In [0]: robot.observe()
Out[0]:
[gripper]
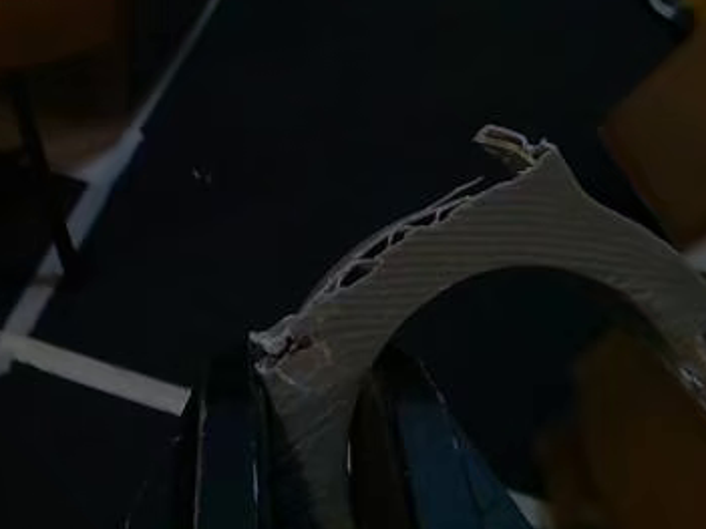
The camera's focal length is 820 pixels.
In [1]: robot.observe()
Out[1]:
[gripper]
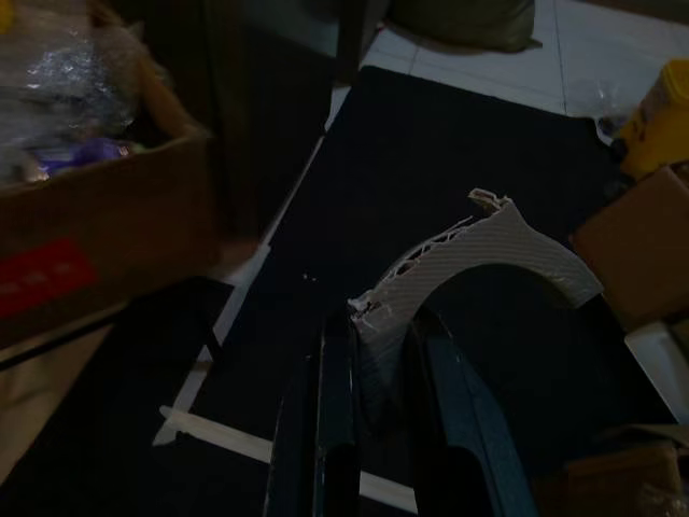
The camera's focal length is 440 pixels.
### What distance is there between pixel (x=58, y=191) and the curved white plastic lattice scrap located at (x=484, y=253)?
Straight line: 13.0 inches.

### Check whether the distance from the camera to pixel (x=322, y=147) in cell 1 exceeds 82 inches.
no

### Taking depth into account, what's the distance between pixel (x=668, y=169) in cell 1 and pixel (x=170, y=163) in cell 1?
It's about 35.3 inches.

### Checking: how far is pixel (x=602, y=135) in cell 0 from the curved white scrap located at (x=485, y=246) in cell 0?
Somewhere around 47.7 inches.

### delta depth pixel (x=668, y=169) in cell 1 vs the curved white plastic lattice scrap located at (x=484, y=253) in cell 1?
Close to 29.4 inches.

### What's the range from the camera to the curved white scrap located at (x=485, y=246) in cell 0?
Close to 3.5 inches.

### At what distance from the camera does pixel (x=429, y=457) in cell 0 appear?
That's 3.0 inches.

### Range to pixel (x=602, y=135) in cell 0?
About 48.6 inches.

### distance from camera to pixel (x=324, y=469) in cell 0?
That's 3.5 inches.

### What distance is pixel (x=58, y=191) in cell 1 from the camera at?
12.4 inches or so.

